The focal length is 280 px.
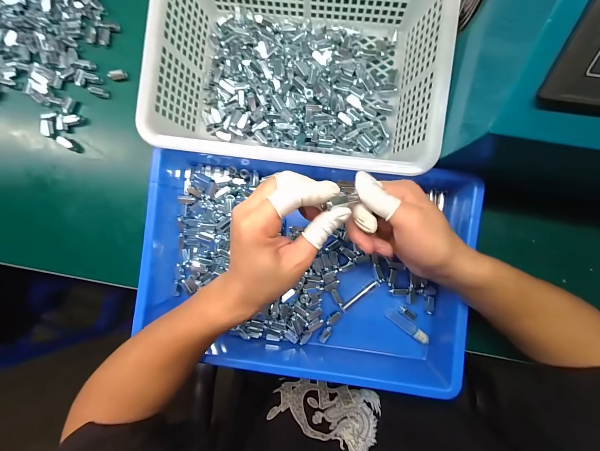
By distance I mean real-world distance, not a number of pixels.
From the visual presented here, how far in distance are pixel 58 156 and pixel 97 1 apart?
0.719 feet

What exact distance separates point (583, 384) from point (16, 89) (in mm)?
766

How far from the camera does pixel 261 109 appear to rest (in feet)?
1.164

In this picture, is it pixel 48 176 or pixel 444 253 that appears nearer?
pixel 444 253

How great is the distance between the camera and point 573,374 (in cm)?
28.4

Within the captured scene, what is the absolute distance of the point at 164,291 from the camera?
0.347 meters

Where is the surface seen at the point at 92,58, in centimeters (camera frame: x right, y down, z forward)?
(-28.9, -23.3, 38.4)

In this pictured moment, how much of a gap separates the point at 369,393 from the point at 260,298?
20.9 centimetres

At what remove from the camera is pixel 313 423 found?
0.298 meters

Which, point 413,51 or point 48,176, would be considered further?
point 48,176

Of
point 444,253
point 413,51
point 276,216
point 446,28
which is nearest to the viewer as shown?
point 276,216

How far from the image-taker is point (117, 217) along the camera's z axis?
19.56 inches

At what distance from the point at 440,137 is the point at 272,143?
0.198 m

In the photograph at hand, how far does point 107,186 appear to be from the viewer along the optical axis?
1.436 ft

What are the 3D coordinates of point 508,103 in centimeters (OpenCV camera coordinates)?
(14.1, -8.2, 18.6)

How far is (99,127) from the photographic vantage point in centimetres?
39.1

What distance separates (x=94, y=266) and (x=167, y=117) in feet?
1.229

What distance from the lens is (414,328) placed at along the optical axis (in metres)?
0.348

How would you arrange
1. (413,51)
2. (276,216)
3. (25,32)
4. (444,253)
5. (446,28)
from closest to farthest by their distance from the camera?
(276,216)
(444,253)
(446,28)
(413,51)
(25,32)

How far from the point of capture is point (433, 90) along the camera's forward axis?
11.22 inches

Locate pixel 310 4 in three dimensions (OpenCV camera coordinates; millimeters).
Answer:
(13, -275, 343)

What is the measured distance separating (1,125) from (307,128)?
445 millimetres

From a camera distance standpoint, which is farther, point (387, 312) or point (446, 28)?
point (387, 312)
